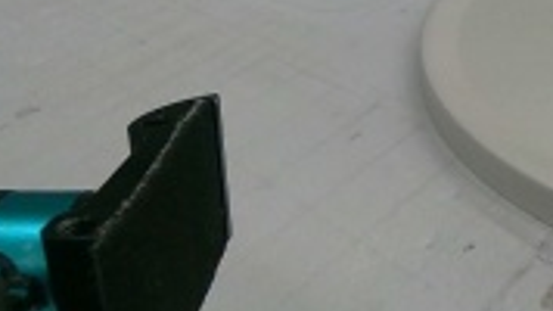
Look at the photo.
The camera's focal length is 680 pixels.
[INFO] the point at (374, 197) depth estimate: 19.0 cm.
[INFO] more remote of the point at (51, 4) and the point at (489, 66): The point at (51, 4).
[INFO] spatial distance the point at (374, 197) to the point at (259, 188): 3.5 cm.
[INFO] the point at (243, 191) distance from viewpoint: 20.4 cm.
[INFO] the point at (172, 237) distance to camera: 8.5 cm.
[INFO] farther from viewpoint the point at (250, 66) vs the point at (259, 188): The point at (250, 66).
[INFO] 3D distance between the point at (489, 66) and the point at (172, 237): 15.2 cm.
